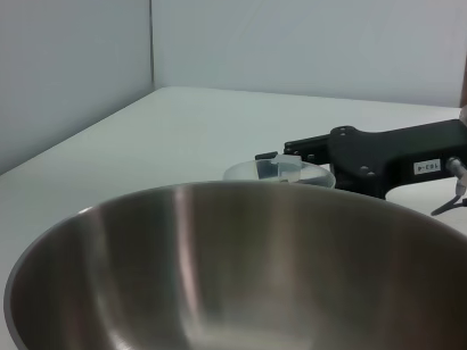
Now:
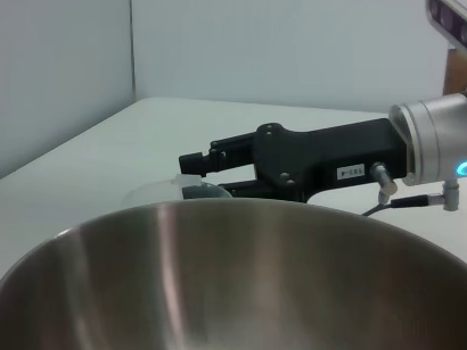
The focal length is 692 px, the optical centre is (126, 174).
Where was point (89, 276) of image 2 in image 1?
[108, 254]
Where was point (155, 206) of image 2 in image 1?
[173, 187]
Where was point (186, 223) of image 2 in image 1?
[202, 204]
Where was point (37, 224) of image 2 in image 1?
[56, 207]
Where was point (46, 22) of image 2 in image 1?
[67, 10]
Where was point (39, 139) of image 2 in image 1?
[59, 125]
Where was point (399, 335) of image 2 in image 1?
[409, 316]
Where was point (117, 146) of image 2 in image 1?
[136, 133]
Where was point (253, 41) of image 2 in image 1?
[272, 31]
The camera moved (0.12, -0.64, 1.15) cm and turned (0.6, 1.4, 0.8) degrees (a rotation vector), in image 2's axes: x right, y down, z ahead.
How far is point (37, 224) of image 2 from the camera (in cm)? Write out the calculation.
Same point in image 1: (56, 207)
Lens distortion: small
With the camera's turn undone = (56, 207) rotated by (-0.6, -1.4, -0.8) degrees = (39, 215)
Disparity in y = 215 - 224 = -9 px, too small to triangulate
Estimated depth: about 60.1 cm
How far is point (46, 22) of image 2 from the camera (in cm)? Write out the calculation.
Same point in image 1: (67, 10)
Lens distortion: small
With the camera's turn undone = (67, 10) rotated by (-0.6, -1.4, -0.8) degrees = (48, 18)
Disparity in y = 18 - 22 = -4 px, too small to triangulate
Estimated depth: about 76.2 cm
